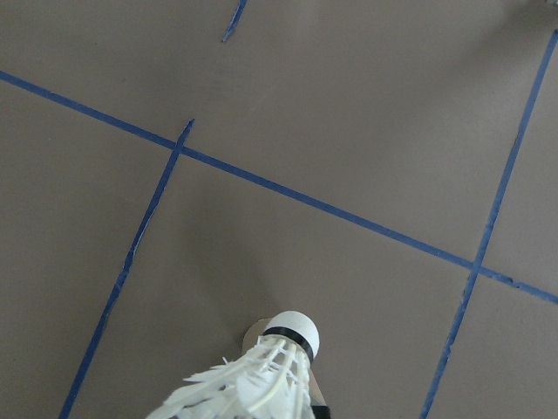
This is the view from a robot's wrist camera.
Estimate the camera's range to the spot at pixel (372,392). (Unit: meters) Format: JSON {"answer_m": 0.490}
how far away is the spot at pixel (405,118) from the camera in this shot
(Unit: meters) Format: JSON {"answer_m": 0.518}
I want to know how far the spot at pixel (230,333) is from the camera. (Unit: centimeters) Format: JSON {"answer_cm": 48.7}
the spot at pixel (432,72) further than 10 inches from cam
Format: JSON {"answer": true}
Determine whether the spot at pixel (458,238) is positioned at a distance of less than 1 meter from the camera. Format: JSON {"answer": true}
